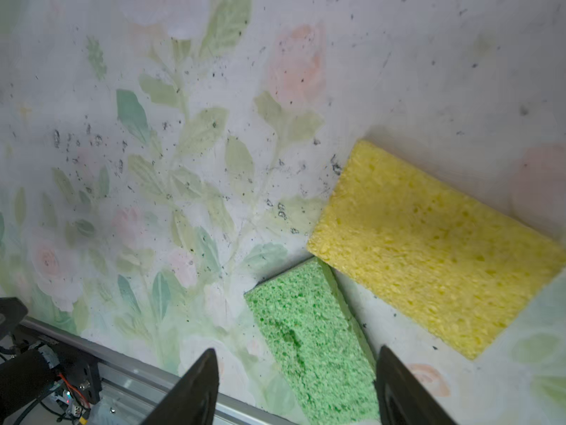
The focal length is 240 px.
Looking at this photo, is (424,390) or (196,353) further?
(196,353)

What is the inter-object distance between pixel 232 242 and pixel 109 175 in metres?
0.15

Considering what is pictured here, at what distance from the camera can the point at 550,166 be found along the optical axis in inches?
4.59

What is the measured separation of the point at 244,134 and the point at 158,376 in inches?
11.12

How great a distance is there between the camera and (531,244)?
11.1 cm

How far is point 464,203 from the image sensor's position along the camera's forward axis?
0.396 ft

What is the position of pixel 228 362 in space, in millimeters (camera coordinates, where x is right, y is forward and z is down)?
(-54, 233, 140)

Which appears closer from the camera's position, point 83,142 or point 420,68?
point 420,68

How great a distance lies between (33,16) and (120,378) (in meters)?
0.39

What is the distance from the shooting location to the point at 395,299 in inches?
5.64

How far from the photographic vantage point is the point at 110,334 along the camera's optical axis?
0.31 meters

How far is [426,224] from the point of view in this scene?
5.10 inches

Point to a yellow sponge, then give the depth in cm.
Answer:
(431,243), 13.0 cm

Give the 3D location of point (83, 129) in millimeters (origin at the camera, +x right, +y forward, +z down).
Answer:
(-202, 260, -79)

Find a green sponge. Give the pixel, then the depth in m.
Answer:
[313,338], 0.167 m

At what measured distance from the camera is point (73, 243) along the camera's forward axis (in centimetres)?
30.3

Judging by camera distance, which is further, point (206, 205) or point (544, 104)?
point (206, 205)

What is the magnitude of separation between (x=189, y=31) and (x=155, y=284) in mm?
219

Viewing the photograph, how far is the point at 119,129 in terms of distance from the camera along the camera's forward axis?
0.24 m
